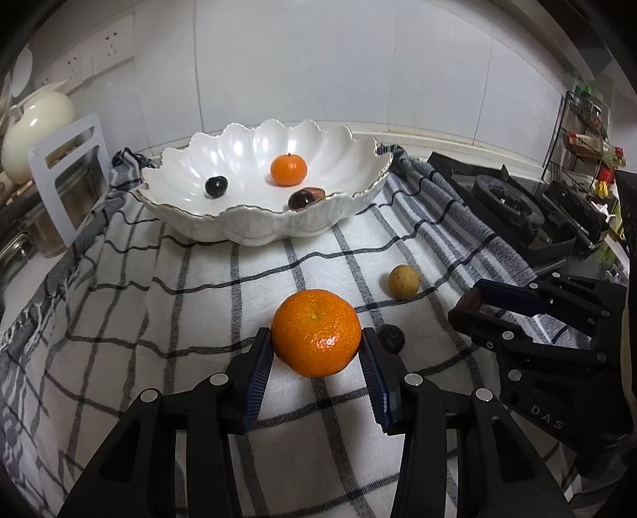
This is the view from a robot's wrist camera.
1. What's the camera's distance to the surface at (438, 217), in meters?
Approx. 0.259 m.
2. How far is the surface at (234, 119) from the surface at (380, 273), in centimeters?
Approx. 34.6 cm.
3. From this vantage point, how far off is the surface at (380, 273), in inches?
Approx. 8.3 in.
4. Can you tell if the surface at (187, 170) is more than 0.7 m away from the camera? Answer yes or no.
No.
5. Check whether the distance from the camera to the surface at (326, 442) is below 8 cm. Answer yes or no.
No.
